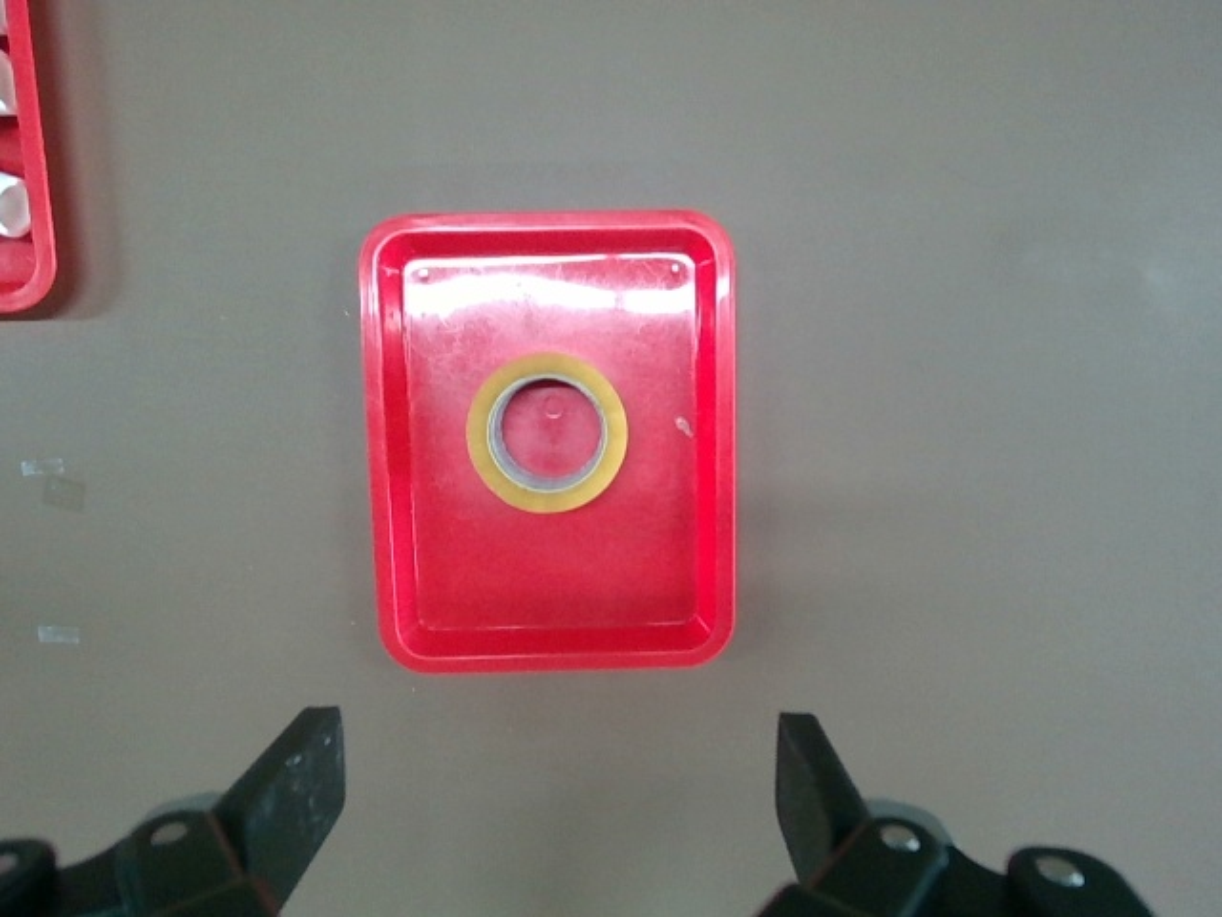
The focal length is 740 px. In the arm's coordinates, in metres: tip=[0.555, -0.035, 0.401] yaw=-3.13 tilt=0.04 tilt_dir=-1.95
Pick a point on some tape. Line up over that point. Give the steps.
Tape: pixel (524, 488)
Going straight down, the gripper lands at: (588, 505)
Gap right in the image: about -0.045 m
Gap up in the image: about 0.014 m
Image right, in the arm's axes = (cos(yaw), sin(yaw)) = (cos(-3.13), sin(-3.13)) = (-1.000, -0.012)
Image up, in the arm's axes = (-sin(yaw), cos(yaw)) = (0.012, -1.000)
Move = gap right * image right + gap up * image up = -0.045 * (-1.000, -0.012) + 0.014 * (0.012, -1.000) = (0.045, -0.013) m
Goal = tip + move = (0.555, -0.035) + (0.045, -0.013) = (0.600, -0.048) m
Length of the move = sqrt(0.045^2 + (-0.013)^2) = 0.047 m
Lined up already (within 0.02 m)? 0.047 >= 0.02, so no
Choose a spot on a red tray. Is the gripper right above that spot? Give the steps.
Red tray: pixel (548, 352)
Going straight down, the gripper lands at: (588, 505)
Gap right in the image: about -0.029 m
Gap up in the image: about 0.109 m
Image right, in the arm's axes = (cos(yaw), sin(yaw)) = (cos(-3.13), sin(-3.13)) = (-1.000, -0.012)
Image up, in the arm's axes = (-sin(yaw), cos(yaw)) = (0.012, -1.000)
Move = gap right * image right + gap up * image up = -0.029 * (-1.000, -0.012) + 0.109 * (0.012, -1.000) = (0.030, -0.109) m
Goal = tip + move = (0.555, -0.035) + (0.030, -0.109) = (0.585, -0.144) m
Length of the move = sqrt(0.030^2 + (-0.109)^2) = 0.113 m
Lined up (within 0.02 m)? 0.113 >= 0.02, so no
